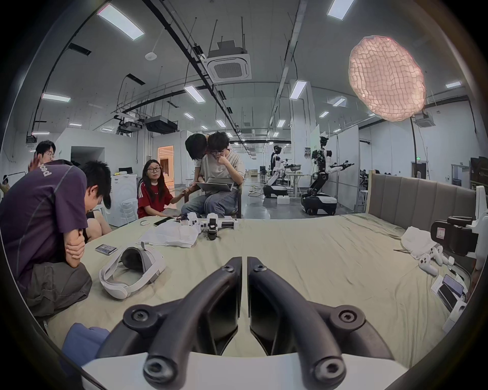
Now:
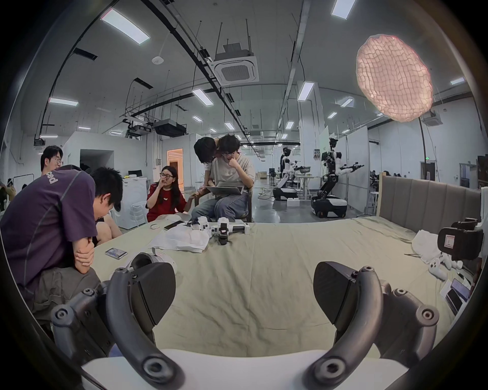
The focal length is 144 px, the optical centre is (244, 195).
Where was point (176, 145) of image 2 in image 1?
[167, 142]
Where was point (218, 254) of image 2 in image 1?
[207, 249]
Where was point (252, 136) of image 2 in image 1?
[243, 134]
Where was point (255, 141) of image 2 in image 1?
[246, 139]
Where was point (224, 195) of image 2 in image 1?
[214, 192]
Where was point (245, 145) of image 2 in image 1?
[236, 142]
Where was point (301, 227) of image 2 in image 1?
[290, 223]
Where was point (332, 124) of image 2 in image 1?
[323, 123]
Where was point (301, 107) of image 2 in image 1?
[293, 105]
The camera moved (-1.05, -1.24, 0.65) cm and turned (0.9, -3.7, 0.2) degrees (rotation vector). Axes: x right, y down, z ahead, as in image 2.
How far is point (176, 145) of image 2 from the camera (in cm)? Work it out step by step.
Same point in image 1: (167, 142)
Lens distortion: too large to triangulate
Depth by eye ≈ 674.9 cm
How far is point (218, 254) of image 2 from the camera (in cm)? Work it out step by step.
Same point in image 1: (207, 249)
Lens distortion: small
With the camera's turn undone = (207, 249) rotated by (-0.9, 3.7, -0.2) degrees = (217, 251)
Parallax in y = 251 - 254 = -3 px, too small to triangulate
Depth by eye ≈ 61.8 cm
